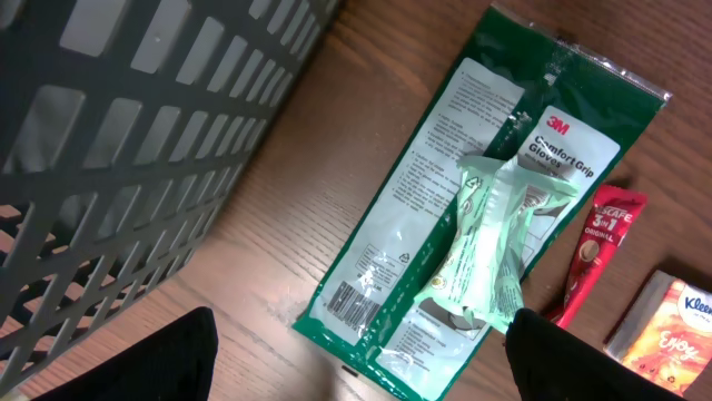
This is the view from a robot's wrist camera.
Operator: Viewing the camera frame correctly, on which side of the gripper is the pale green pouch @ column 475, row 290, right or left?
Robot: right
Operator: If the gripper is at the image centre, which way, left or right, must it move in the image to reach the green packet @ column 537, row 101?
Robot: right
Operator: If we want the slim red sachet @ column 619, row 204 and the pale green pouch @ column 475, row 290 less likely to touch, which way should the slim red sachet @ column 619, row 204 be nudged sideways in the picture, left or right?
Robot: right
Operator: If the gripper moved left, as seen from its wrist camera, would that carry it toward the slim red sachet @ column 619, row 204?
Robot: no
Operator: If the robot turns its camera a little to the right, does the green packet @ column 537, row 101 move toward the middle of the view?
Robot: yes
